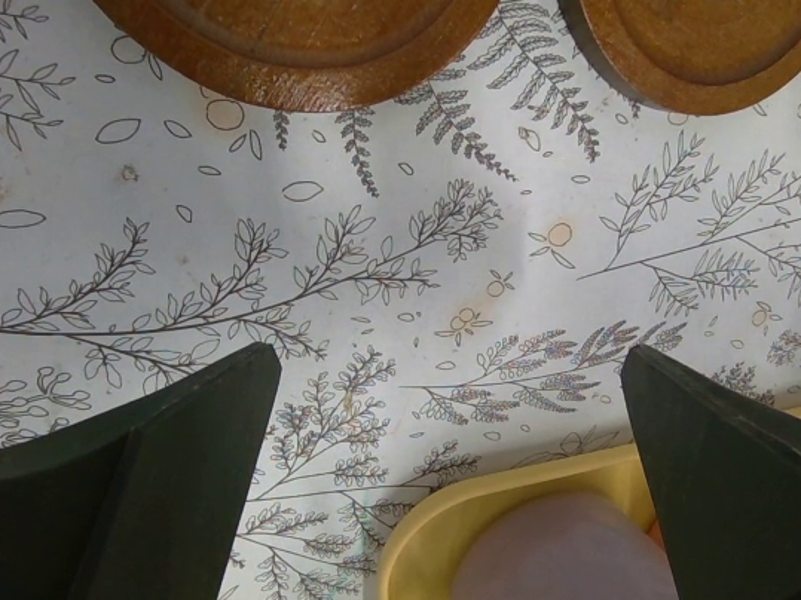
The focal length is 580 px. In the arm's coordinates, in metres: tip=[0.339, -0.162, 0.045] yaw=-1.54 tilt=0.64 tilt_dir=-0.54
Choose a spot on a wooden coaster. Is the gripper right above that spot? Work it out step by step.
Wooden coaster: pixel (694, 17)
Spot straight below the gripper: (407, 307)
Offset right in the image ≈ 0.088 m
Offset up in the image ≈ 0.084 m
Image right, in the arm's axes = (cos(yaw), sin(yaw)) = (cos(-1.54), sin(-1.54)) = (0.031, -1.000)
Image up, in the arm's axes = (-sin(yaw), cos(yaw)) = (1.000, 0.031)
Move = offset right × image right + offset up × image up = 0.088 × (0.031, -1.000) + 0.084 × (1.000, 0.031) = (0.087, -0.085) m
Goal = tip + move = (0.339, -0.162) + (0.087, -0.085) = (0.426, -0.247) m
Length of the move = √(0.087² + (-0.085)²) = 0.122 m
Lined up (within 0.02 m)? 0.122 ≥ 0.02, so no
